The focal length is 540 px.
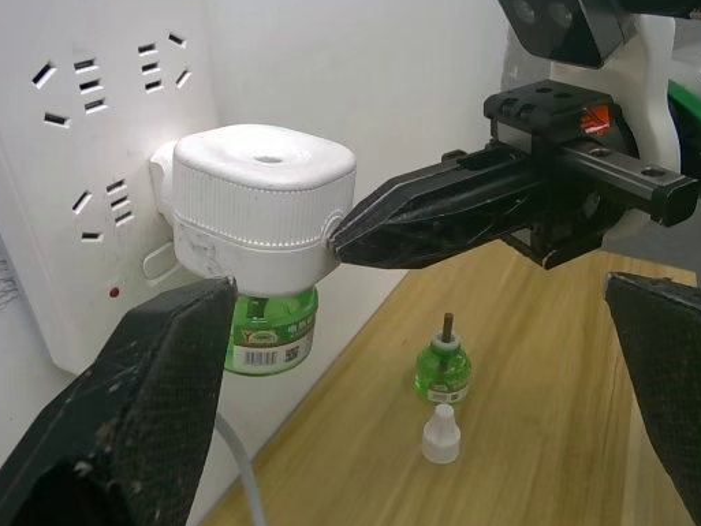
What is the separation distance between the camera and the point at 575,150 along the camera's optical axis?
168 mm

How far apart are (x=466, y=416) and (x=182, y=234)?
302 millimetres

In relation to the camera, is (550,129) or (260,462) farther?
(260,462)

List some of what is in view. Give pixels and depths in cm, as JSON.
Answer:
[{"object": "green liquid bottle", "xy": [269, 329], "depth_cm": 18.2}, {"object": "white cap", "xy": [442, 432], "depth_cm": 37.1}]

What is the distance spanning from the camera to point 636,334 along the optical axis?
0.09 m

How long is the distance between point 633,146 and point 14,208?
206mm

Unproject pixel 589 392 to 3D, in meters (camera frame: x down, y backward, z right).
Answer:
(0.103, -0.424, 0.190)

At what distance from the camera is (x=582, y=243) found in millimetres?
193

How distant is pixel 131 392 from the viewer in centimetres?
6.5

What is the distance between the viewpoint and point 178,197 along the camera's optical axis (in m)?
0.17

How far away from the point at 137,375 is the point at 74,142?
0.14m

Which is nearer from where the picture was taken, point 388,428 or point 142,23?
point 142,23

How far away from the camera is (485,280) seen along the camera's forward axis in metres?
0.57

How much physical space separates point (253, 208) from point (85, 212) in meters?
0.08

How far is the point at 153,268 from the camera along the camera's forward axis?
0.757ft

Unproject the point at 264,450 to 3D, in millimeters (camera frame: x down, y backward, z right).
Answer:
(132, -388, -61)

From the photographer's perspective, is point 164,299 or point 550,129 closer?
point 164,299

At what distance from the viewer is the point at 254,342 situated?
0.603 feet
